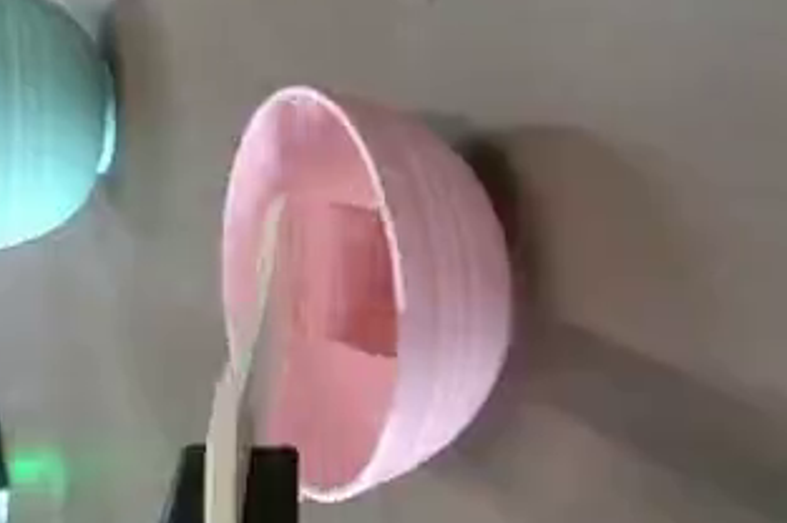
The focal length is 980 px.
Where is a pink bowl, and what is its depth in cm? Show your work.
Position in the image: (401, 398)
Edge pixels: (367, 104), (367, 489)
Size in pixels = 489 - 104 = 385 px
Actual size ≈ 10.1 cm
Distance = focal length * actual size / size in pixels = 980 * 10.1 / 385 = 25.7 cm
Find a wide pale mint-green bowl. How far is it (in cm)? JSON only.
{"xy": [31, 147], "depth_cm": 61.7}
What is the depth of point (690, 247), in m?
0.227
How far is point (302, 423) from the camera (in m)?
0.309
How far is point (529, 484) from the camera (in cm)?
28.0
